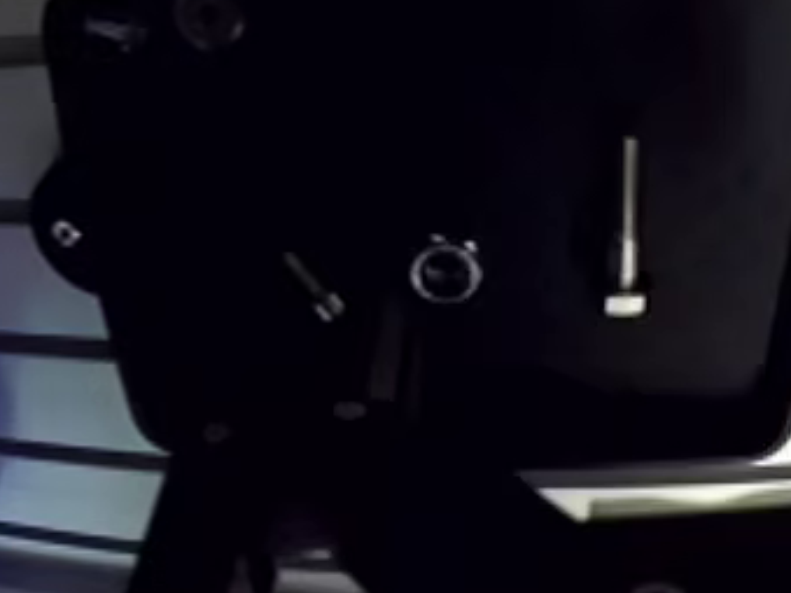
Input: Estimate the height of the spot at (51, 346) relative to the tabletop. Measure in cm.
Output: 0.0
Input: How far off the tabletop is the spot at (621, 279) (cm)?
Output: 1.6
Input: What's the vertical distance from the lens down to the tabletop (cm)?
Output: 20.8
